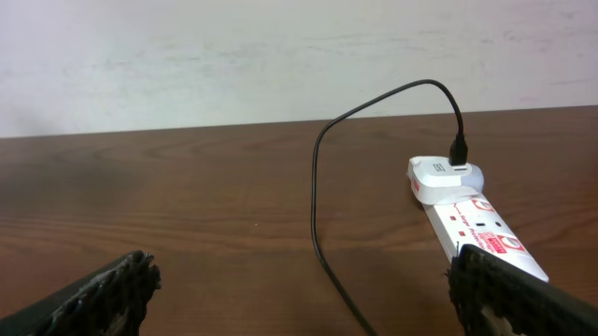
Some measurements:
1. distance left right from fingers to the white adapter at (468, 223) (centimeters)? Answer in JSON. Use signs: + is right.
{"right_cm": 17}
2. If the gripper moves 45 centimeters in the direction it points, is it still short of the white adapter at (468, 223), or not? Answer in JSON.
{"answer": false}
